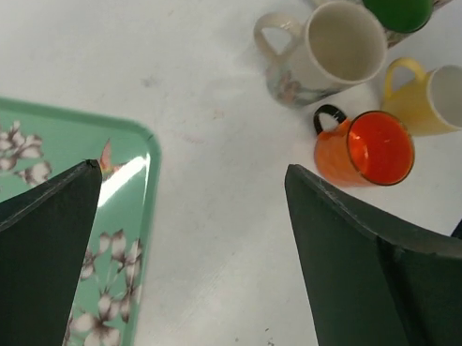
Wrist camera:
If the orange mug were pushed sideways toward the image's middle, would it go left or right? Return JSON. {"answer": "left"}
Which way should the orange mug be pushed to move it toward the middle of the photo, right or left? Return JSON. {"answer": "left"}
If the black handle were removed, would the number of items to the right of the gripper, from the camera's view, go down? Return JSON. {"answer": "yes"}
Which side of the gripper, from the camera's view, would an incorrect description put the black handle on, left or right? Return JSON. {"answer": "left"}
